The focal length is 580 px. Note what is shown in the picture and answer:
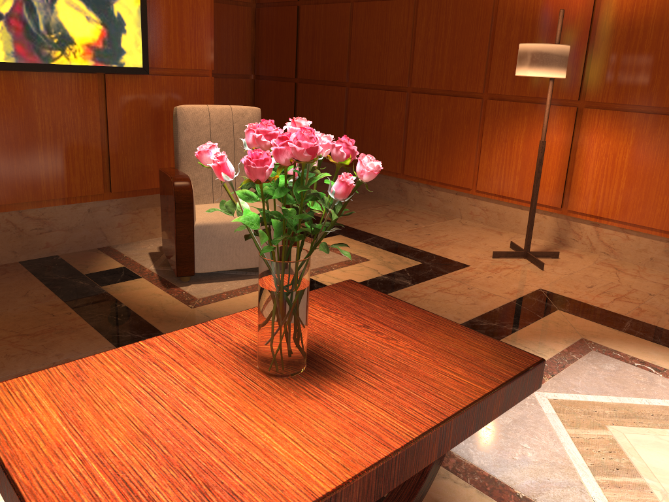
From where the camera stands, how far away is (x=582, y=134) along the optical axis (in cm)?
419

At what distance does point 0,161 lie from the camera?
10.8 feet

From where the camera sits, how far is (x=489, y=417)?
53.1 inches

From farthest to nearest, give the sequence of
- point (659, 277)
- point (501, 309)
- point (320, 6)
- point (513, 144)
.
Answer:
point (320, 6)
point (513, 144)
point (659, 277)
point (501, 309)

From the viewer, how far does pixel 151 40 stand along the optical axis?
3.73 meters

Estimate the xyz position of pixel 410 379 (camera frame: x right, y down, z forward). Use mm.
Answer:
(180, 359, 1372)

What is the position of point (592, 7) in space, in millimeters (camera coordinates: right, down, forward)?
(1786, -1526, 4011)

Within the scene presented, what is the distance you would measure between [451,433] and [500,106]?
12.6ft

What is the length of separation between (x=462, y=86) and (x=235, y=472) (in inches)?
171

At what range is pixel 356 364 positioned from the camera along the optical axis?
1.43 metres

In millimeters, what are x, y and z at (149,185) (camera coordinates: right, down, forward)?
(-1259, -286, 3950)

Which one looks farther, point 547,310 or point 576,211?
point 576,211

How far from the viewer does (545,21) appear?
14.0 ft

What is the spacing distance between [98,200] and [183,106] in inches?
33.8

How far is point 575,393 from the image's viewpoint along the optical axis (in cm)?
238

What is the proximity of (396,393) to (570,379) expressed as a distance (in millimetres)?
1490

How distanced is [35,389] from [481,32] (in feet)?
14.2

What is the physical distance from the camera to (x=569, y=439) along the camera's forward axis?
2.07 meters

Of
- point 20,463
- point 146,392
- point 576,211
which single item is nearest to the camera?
point 20,463

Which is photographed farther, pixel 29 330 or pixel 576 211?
pixel 576 211

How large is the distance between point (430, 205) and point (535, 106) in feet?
4.43

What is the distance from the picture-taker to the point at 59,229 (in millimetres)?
3637

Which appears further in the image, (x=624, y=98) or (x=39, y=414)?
(x=624, y=98)
